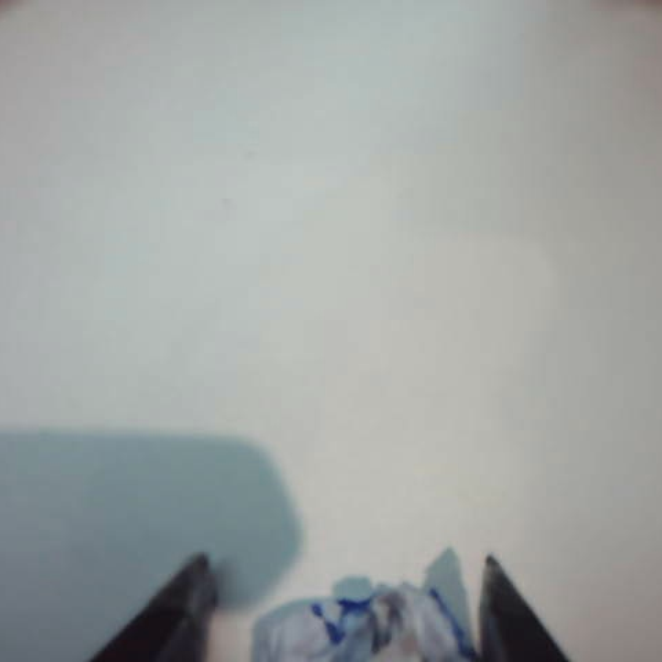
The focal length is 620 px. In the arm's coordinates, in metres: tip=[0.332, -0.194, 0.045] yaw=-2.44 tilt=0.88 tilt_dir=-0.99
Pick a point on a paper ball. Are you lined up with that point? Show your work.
Paper ball: at (364, 628)
Going straight down, the gripper lands at: (335, 581)
Error right in the image ≈ 0.006 m
Error up in the image ≈ -0.007 m
Image right, in the arm's axes = (cos(yaw), sin(yaw)) = (cos(-2.44), sin(-2.44)) = (-0.764, -0.645)
Image up, in the arm's axes = (-sin(yaw), cos(yaw)) = (0.645, -0.764)
Move = error right * image right + error up * image up = 0.006 * (-0.764, -0.645) + (-0.007) * (0.645, -0.764) = (-0.009, 0.001) m
New position = tip + move = (0.332, -0.194) + (-0.009, 0.001) = (0.323, -0.193) m
Length of the move = sqrt((-0.009)^2 + 0.001^2) = 0.009 m
Lined up (within 0.02 m)? 0.009 < 0.02, so yes
